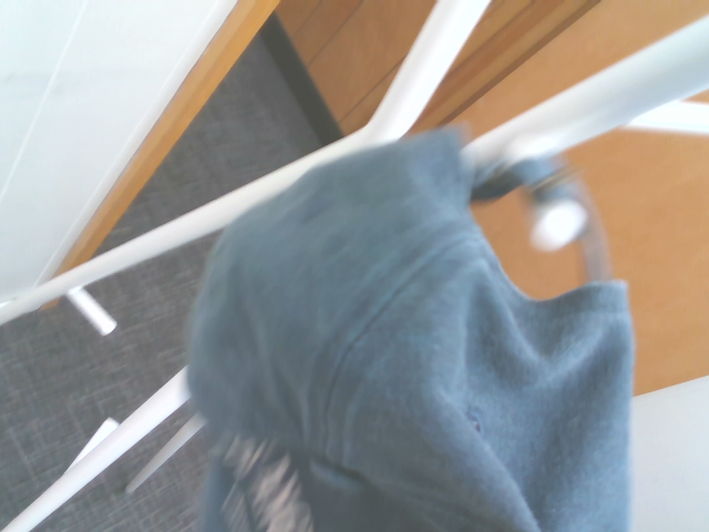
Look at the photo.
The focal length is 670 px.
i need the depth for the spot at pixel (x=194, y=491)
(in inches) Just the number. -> 62.8
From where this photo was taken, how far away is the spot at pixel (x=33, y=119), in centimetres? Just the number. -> 77.8
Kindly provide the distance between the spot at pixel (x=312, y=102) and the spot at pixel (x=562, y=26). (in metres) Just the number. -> 0.947
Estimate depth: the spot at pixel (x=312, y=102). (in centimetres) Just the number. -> 223.1
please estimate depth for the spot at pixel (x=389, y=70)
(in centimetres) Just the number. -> 190.0
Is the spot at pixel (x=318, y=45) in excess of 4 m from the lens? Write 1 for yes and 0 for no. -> 0
